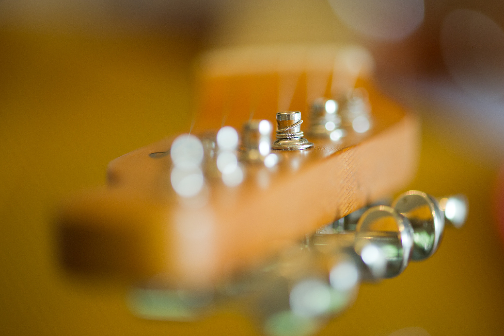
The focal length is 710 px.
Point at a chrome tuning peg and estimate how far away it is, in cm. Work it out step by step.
Pixel: (429, 218)
Edge pixels: (413, 233), (463, 195)
Size in the image = sqrt((463 - 413)**2 + (233 - 195)**2) = 63 px
Physical size ~ 1.8 cm
Distance from the camera = focal length * physical size / size in the image = 710 * 1.8 / 63 = 20.3 cm
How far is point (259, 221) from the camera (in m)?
0.156
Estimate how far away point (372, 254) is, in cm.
18.1
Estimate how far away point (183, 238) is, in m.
0.143
